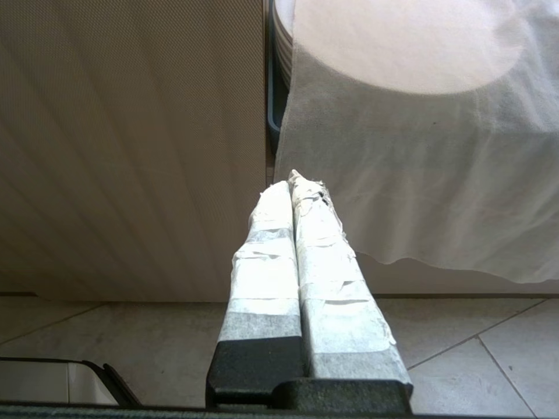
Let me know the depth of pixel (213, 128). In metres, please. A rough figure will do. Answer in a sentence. The distance between the lens and pixel (213, 128) is 0.28 m.
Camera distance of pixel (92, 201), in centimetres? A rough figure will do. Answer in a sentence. Pixel (92, 201) lies at roughly 37 cm from the camera.
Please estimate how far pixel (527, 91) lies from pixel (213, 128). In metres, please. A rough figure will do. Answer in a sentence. The 3D distance between pixel (527, 91) and pixel (213, 128) comes to 0.27 m.
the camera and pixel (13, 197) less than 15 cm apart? no
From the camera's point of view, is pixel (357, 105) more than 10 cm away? yes
